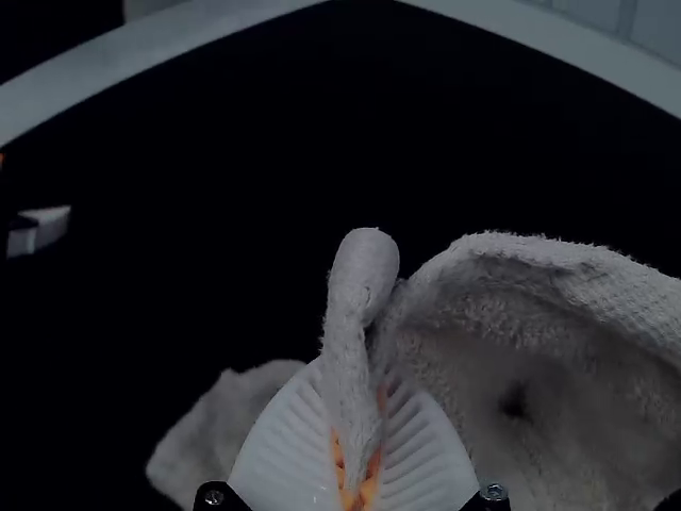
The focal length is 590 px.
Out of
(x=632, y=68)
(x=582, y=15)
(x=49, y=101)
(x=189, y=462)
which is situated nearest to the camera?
(x=189, y=462)

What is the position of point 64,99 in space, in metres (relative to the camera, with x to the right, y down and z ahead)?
(-0.317, -0.186, 0.560)

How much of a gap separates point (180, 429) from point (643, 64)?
2.772 ft

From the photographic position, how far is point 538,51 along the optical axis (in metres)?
0.69

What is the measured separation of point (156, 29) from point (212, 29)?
87 mm

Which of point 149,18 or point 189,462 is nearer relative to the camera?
point 189,462

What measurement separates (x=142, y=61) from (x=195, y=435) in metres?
0.51

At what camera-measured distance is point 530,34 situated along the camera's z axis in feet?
2.55

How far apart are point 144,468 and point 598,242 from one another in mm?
353

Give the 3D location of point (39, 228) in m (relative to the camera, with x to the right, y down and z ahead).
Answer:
(-0.227, -0.028, 0.377)

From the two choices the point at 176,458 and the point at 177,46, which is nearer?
the point at 176,458

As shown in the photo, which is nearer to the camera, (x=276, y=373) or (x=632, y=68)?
(x=276, y=373)

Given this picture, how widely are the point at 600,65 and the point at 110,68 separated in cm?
65.9

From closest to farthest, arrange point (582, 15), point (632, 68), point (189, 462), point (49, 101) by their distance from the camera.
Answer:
point (189, 462)
point (49, 101)
point (632, 68)
point (582, 15)

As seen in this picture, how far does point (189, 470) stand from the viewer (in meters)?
0.27

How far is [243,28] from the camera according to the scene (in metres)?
0.70

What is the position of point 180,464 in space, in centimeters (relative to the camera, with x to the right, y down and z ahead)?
(-8.4, 10.0, 27.0)

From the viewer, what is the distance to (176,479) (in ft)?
0.86

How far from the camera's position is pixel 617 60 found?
2.487ft

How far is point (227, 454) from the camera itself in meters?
0.28

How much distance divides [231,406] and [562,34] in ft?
2.57

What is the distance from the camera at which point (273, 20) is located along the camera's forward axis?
0.69 meters

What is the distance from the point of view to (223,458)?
0.902 ft
